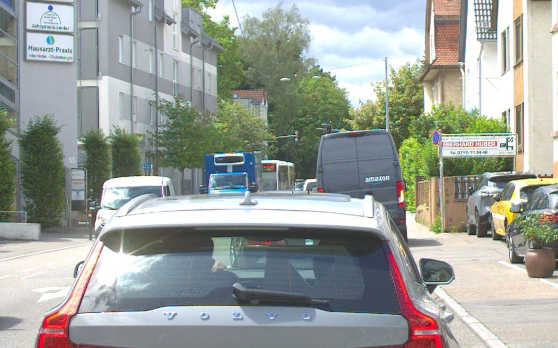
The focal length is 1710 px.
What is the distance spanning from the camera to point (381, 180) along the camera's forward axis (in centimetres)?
3927

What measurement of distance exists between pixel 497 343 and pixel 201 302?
10.2 metres

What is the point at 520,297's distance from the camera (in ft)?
74.6

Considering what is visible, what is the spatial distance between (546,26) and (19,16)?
22891 millimetres

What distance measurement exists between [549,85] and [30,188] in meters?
16.3

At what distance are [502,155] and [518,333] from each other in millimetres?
36360

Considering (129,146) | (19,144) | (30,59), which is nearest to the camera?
(19,144)

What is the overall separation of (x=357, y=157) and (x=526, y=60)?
2053 cm

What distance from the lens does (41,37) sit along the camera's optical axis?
6182cm

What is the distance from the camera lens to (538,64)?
5411 centimetres

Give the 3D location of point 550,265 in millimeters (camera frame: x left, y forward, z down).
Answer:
(-4224, 26372, 1409)

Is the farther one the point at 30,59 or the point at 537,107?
the point at 30,59

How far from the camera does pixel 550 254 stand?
2644cm

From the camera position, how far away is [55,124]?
5916 centimetres

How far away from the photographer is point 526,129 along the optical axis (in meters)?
57.4

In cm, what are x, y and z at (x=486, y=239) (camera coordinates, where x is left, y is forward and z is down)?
(-497, 4071, 156)

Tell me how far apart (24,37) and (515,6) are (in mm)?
17614

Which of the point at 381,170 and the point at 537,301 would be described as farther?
the point at 381,170

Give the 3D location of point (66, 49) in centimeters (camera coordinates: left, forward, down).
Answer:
(771, 6235, -449)

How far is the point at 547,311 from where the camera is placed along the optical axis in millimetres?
20046

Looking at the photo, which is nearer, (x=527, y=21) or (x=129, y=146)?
(x=527, y=21)

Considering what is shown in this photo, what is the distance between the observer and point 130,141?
73573 millimetres

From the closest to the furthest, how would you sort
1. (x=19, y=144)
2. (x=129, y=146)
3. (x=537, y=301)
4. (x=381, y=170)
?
(x=537, y=301)
(x=381, y=170)
(x=19, y=144)
(x=129, y=146)
